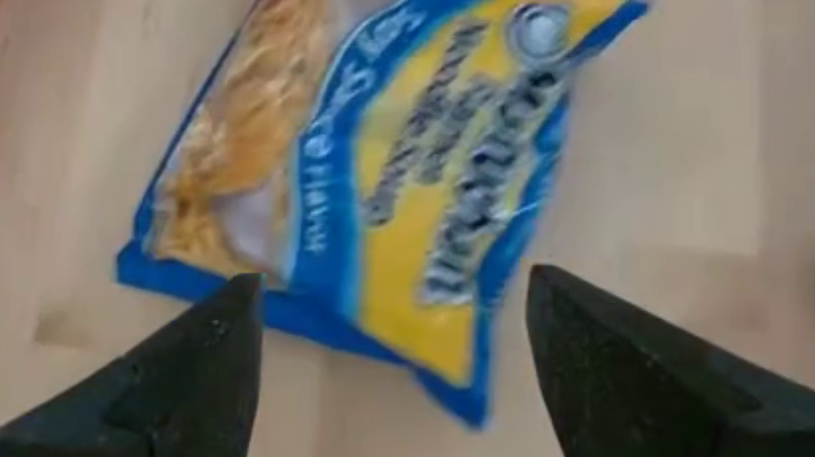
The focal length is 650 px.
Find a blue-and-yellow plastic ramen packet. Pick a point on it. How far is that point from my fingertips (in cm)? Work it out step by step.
Where the fingertips would meet: at (395, 313), depth ≈ 10.9 cm
Blue-and-yellow plastic ramen packet: at (355, 181), depth ≈ 17.9 cm
Forward = object depth - fingertip depth = 17.9 - 10.9 = 7.0 cm
Right of the fingertips ≈ -0.4 cm
Down from the fingertips ≈ -2.5 cm
Distance = √(forward² + right² + down²) = √(7.0² + (-0.4)² + (-2.5)²) = 7.4 cm
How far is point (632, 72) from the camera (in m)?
0.225
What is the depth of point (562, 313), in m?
0.091
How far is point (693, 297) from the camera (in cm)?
21.0
